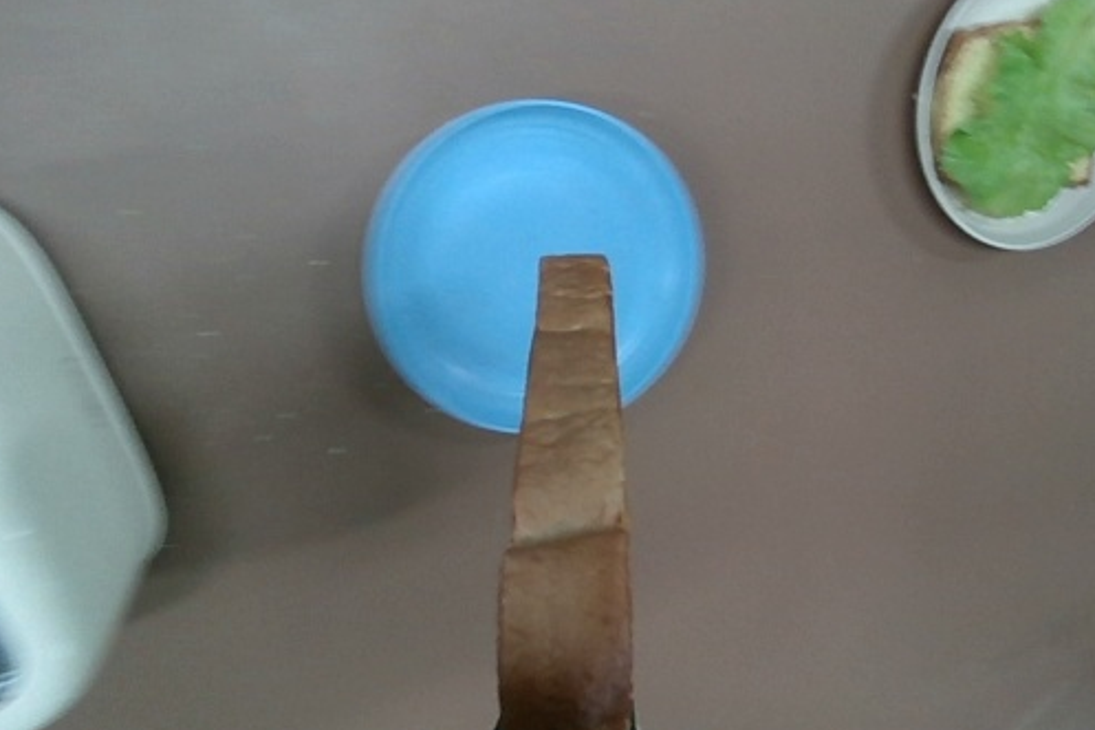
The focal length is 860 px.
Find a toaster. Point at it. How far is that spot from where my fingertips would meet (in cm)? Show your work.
Where the fingertips would meet: pixel (572, 707), depth ≈ 16.4 cm
Toaster: pixel (5, 484), depth ≈ 33.0 cm
Ahead = object depth − fingertip depth = 33.0 − 16.4 = 16.6 cm
Right of the fingertips ≈ -23.2 cm
Down from the fingertips ≈ -2.3 cm
Distance = √(ahead² + right² + down²) = √(16.6² + (-23.2)² + (-2.3)²) = 28.6 cm
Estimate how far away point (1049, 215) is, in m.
0.621
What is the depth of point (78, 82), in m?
0.424
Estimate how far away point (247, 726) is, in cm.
55.9
